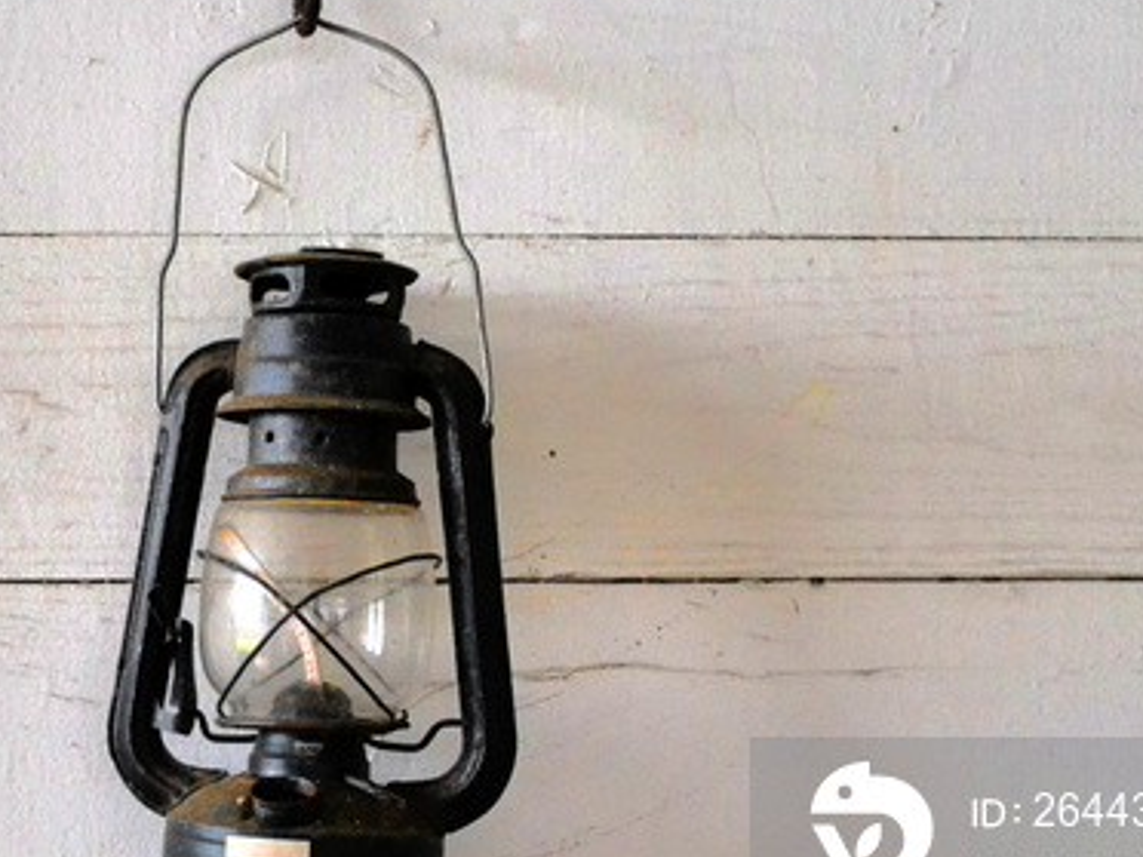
<question>How far does the lantern top cap lie from the point of view of this shot?
(a) 0.527 m
(b) 1.080 m</question>
<answer>(b)</answer>
<question>How far back from the lens is the lantern glass globe?
(a) 1.074 m
(b) 0.359 m
(c) 0.621 m
(d) 1.858 m</question>
<answer>(a)</answer>
<question>How wide is the lantern glass globe where the fingers would close on it?
(a) 0.055 m
(b) 0.087 m</question>
<answer>(b)</answer>
